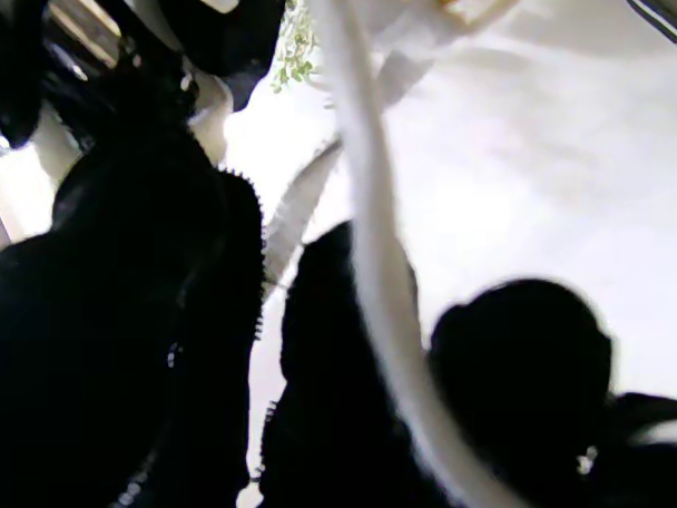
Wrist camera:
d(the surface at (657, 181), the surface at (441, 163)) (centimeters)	14
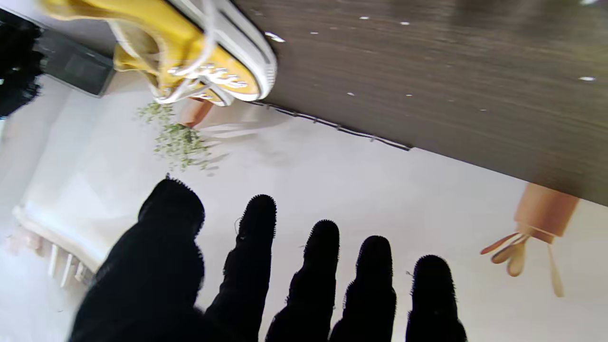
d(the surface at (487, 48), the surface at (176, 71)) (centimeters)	21
